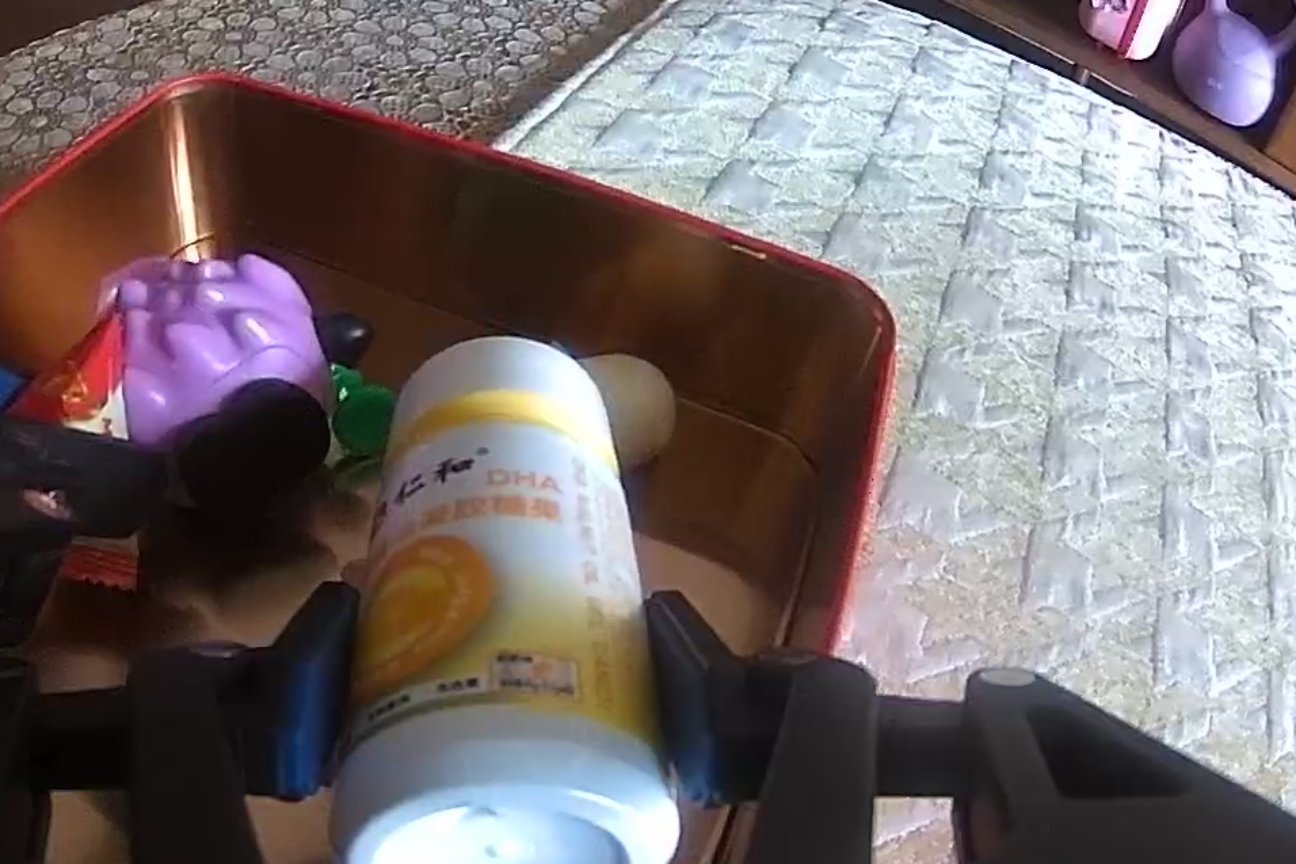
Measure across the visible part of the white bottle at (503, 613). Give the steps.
Real span ~ 3.5 cm
Edges: (362, 613), (640, 613)
Span in the image = 640 - 362 = 278 px
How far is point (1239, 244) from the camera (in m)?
0.36
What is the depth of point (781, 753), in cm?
7.6
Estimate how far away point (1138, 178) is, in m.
0.38
